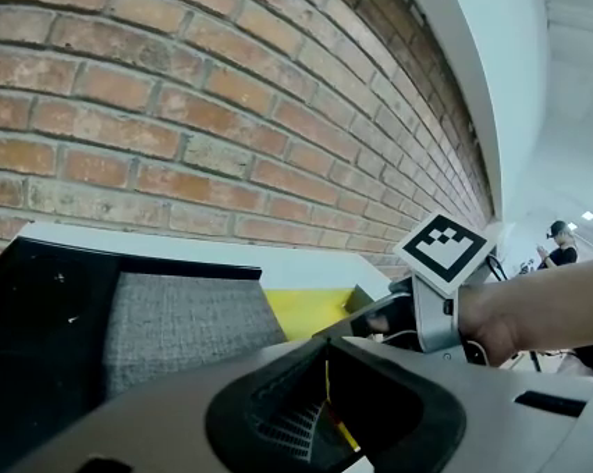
closer one? the point at [441, 248] / the spot at pixel [419, 322] Answer: In this photo, of the point at [441, 248] and the spot at pixel [419, 322], the one closer to the camera is the spot at pixel [419, 322].
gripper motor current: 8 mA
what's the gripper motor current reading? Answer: 8 mA
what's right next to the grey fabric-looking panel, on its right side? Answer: there's a bright yellow surface just to the right of it.
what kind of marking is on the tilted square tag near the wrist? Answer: it has a black and white blocky pattern, like a fiducial marker.
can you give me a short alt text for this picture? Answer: wide-angle view from a gripper camera beside a brick wall, with someone's arm reaching in from the right.
